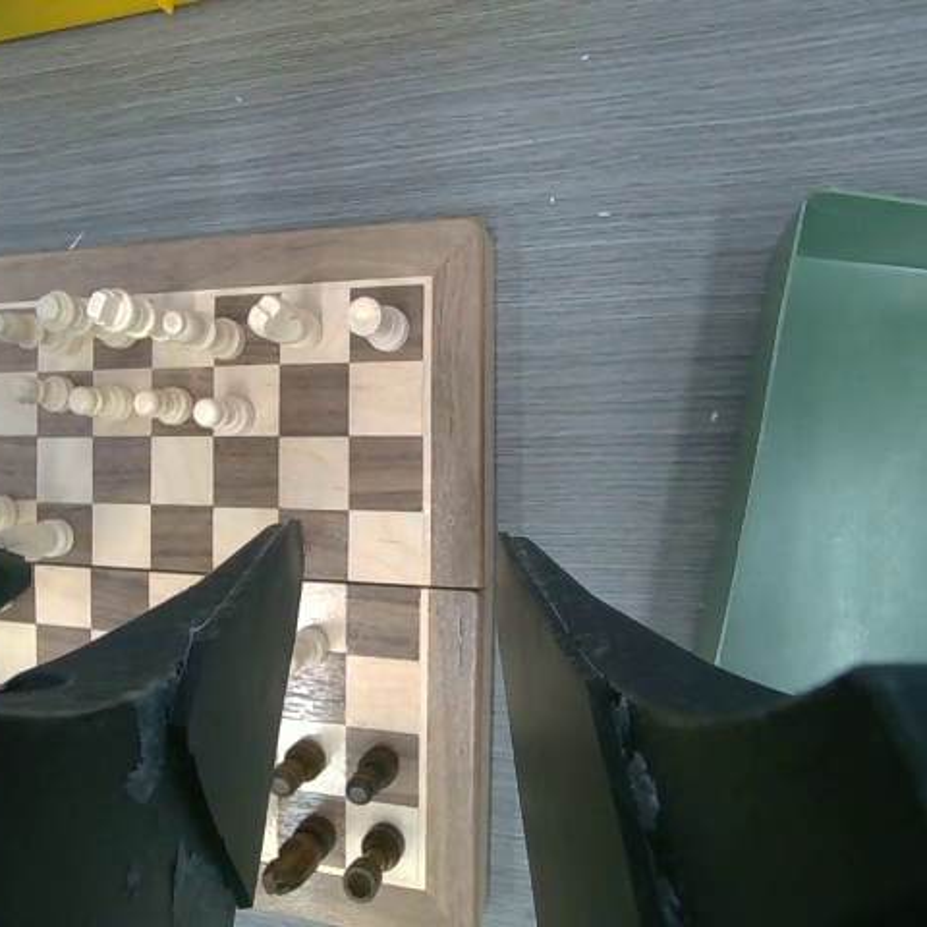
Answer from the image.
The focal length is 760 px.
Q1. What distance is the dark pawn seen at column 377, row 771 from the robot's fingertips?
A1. 0.172m

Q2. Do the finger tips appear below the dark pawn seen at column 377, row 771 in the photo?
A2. no

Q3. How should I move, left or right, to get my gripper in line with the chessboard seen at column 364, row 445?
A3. left

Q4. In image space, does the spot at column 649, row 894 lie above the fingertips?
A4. no

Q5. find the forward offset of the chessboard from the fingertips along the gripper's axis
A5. 0.116m

